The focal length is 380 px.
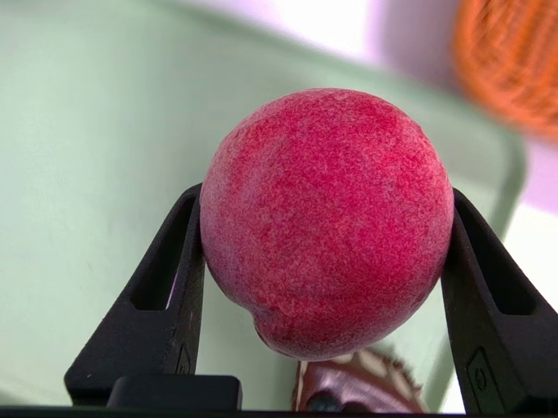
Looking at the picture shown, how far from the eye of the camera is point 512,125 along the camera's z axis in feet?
0.730

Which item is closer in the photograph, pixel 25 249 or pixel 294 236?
pixel 294 236

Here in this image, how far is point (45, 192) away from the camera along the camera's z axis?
0.231 m

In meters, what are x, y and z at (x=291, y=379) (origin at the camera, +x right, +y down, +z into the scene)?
(0.008, 0.102, 0.225)

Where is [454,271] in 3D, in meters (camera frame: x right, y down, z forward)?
(0.046, 0.016, 0.098)

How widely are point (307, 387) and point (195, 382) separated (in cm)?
13.4

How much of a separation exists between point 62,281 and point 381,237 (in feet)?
0.708

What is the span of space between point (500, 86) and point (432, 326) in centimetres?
14.7

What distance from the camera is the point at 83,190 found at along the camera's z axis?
0.756 ft

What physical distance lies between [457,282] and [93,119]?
22.1 cm

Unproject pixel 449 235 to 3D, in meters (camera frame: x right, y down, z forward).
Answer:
(0.045, 0.007, 0.097)

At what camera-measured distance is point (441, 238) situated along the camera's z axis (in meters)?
0.092

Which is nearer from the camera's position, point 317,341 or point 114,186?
point 317,341

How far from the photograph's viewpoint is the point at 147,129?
0.756ft

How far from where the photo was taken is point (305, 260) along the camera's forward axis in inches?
3.30

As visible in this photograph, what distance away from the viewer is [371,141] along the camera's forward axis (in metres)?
0.087

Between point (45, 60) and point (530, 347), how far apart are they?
10.94 inches

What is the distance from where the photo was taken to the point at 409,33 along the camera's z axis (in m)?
0.231

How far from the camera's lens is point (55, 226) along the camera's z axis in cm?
23.0

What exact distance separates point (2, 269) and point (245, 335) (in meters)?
0.154

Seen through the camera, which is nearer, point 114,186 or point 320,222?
point 320,222
